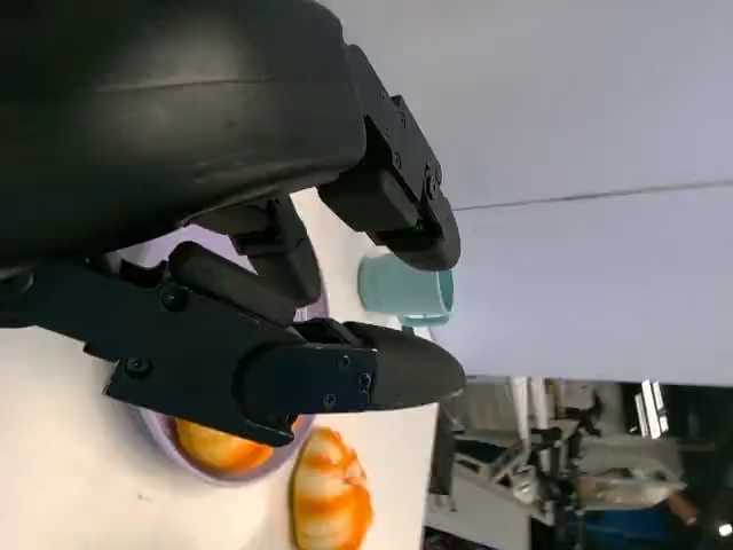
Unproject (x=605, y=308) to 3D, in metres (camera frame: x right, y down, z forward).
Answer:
(0.290, 0.040, 0.559)

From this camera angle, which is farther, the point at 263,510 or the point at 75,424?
the point at 263,510

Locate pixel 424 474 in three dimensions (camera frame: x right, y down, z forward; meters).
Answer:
(0.070, 0.270, 0.611)

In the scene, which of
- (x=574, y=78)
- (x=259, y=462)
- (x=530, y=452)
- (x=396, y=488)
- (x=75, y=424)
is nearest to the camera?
(x=75, y=424)

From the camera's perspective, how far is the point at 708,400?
2406mm

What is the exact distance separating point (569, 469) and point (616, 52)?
1.39 metres

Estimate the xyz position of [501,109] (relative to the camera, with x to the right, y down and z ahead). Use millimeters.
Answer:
(126, -164, 440)

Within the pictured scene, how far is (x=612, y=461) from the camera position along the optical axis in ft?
5.11

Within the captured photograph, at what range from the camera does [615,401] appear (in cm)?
273.3

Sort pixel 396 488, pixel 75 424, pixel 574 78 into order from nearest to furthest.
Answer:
pixel 75 424
pixel 574 78
pixel 396 488

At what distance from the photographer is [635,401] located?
2.69 meters

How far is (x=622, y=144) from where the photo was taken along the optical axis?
43.1 centimetres

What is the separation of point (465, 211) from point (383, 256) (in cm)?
11.5

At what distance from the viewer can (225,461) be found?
25.2 centimetres

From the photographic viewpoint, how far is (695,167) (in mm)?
426

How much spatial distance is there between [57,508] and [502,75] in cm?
45.0

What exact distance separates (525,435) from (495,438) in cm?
29.2

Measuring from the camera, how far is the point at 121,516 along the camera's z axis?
22.5 centimetres

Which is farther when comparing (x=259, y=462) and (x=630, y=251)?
(x=630, y=251)

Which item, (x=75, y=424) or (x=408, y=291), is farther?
(x=408, y=291)

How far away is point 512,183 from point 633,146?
4.65 inches

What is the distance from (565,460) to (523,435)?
29.8 cm

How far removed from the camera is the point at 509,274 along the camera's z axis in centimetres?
56.4
